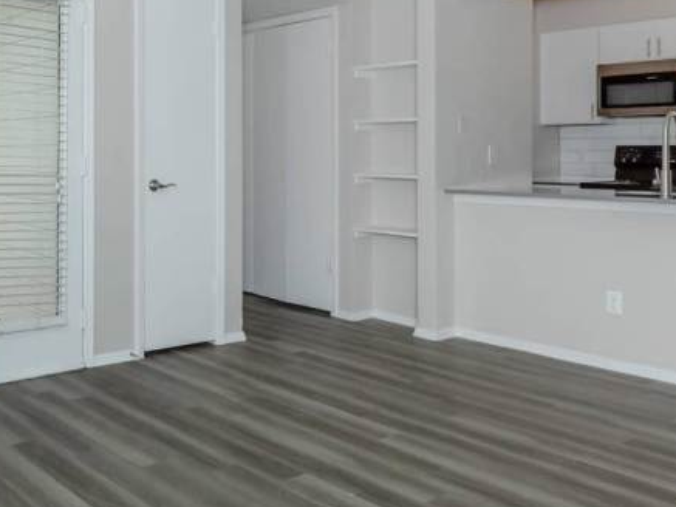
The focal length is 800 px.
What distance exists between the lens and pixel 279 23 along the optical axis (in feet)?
19.3

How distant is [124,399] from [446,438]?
143 centimetres

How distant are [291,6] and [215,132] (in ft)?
4.45

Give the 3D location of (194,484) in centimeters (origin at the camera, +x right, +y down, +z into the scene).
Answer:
(-51, 80, 287)

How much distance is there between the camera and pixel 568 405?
4054 mm

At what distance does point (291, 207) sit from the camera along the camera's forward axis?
6.02 metres

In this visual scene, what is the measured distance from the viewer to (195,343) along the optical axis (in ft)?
15.7

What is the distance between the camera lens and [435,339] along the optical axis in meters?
5.28

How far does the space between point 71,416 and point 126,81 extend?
1799mm

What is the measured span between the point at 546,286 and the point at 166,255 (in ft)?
7.19

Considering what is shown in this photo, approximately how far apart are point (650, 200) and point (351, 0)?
2281 millimetres

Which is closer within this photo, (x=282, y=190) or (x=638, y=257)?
(x=638, y=257)

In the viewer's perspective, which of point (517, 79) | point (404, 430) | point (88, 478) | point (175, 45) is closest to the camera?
point (88, 478)

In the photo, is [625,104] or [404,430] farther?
[625,104]

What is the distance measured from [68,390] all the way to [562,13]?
458 cm

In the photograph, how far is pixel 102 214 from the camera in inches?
164

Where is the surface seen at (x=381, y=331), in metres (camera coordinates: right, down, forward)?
(0.25, 0.49, 5.46)

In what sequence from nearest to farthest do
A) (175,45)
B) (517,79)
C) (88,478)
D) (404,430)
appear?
1. (88,478)
2. (404,430)
3. (175,45)
4. (517,79)

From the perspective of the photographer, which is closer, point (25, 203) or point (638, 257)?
point (25, 203)

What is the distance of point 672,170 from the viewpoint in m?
6.10

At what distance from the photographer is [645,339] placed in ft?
15.2

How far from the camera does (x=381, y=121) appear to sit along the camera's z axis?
216 inches

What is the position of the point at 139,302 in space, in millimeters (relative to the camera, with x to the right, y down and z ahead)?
(-1104, 274, 4410)
